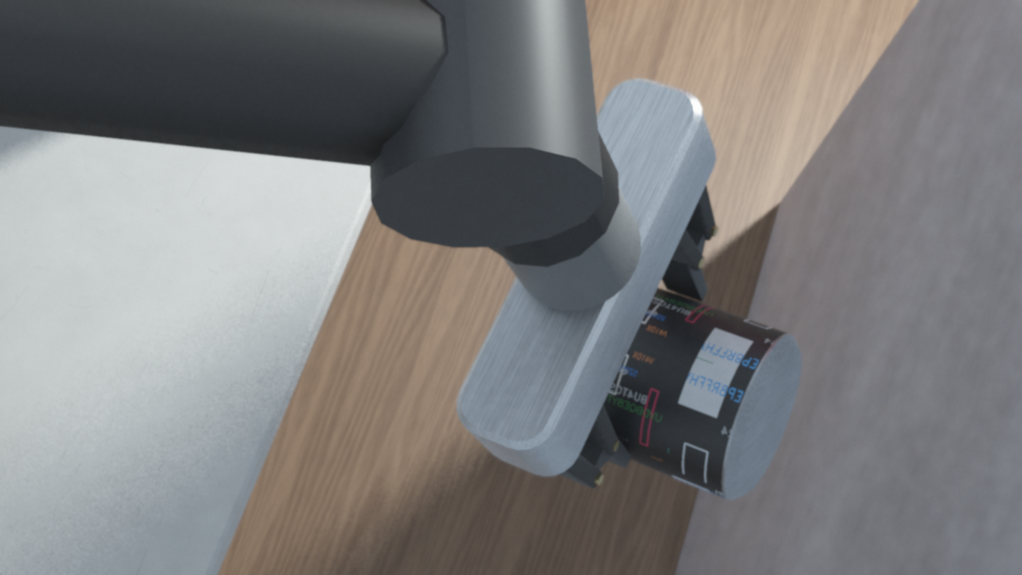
Query: How far into the scene is the spot at 787,405, counting from the camera, in centimetres? Number only.
Result: 63.0
Query: What depth would a depth sensor at the camera report for the spot at 301,415, in centimetres? Number only.
Result: 141.4
Query: What is the distance between the spot at 582,12 and the spot at 301,415, measured point to point, in centimetres? Number only.
Result: 104.7
Query: Is the spot at 299,52 more than 20 centimeters from where the picture was taken? Return a boolean.
Result: true
Query: Which one is deeper in the image, the spot at 260,502 or the spot at 582,12?
Result: spot at 260,502
Query: how far is it the spot at 355,557 to the spot at 830,387
In centimetres, please. Number only.
Result: 52.8
